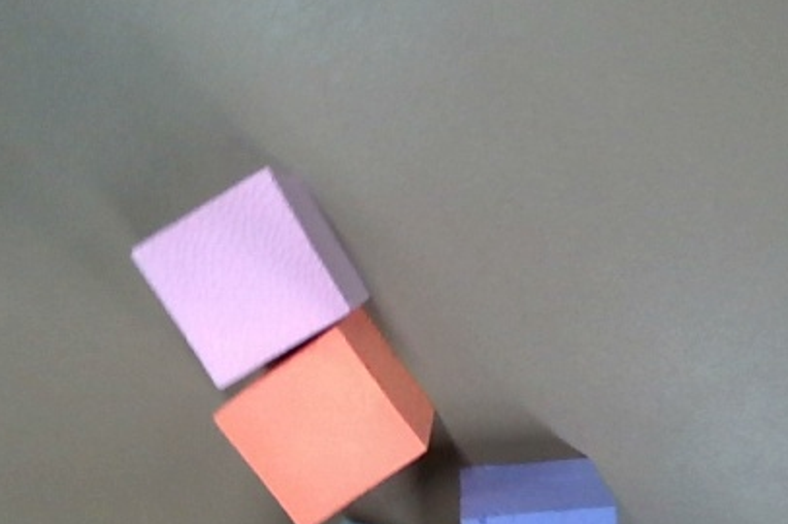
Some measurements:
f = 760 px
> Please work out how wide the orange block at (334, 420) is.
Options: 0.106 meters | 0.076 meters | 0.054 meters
0.076 meters
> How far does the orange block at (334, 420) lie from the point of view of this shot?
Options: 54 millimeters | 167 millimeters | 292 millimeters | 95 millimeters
292 millimeters
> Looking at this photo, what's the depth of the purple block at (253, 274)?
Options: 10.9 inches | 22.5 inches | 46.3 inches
10.9 inches
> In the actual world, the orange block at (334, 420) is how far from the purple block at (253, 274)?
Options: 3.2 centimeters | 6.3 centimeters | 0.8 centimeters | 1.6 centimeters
6.3 centimeters
